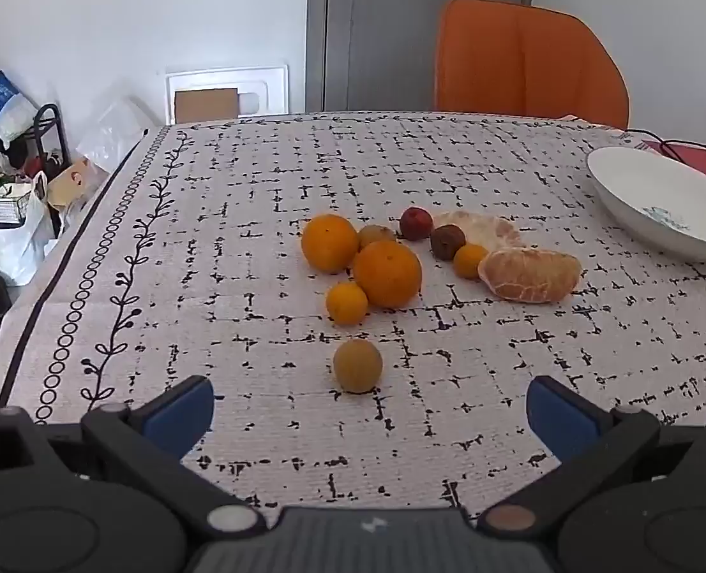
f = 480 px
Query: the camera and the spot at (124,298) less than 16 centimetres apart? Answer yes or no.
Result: No.
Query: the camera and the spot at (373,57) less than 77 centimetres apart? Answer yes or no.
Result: No.
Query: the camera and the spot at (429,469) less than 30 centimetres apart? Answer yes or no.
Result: Yes.
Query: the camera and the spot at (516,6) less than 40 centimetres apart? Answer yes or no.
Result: No.
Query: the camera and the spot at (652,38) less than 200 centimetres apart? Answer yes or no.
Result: Yes.
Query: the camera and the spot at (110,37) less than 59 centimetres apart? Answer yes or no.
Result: No.
